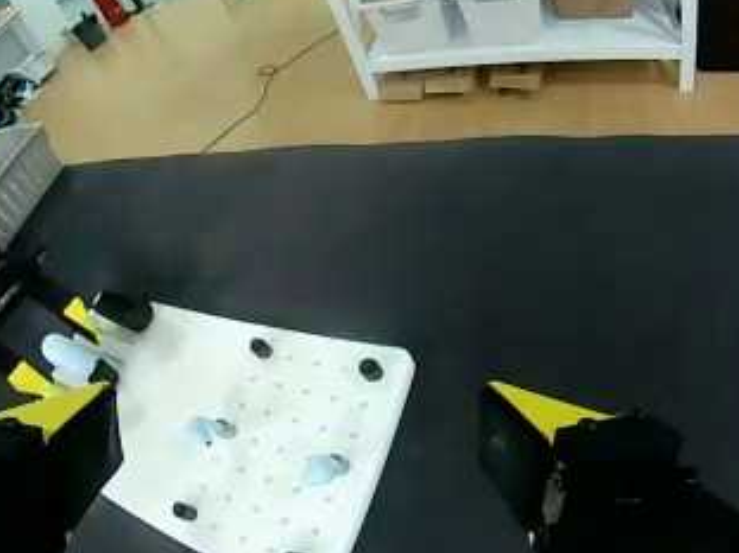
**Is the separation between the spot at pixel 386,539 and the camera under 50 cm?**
Yes

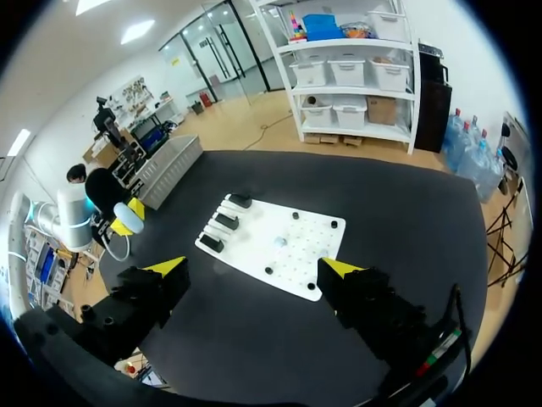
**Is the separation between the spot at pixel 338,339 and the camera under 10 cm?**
No

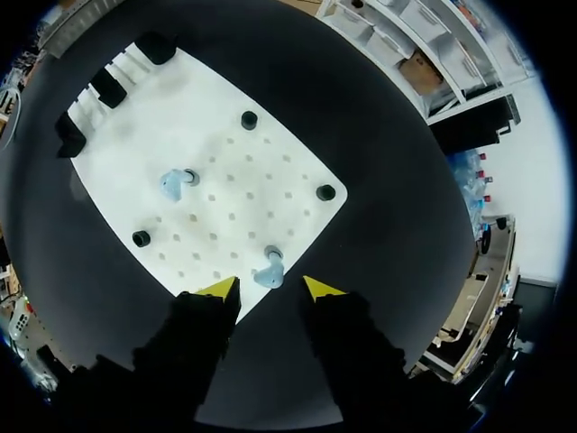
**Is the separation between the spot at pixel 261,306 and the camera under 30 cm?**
Yes

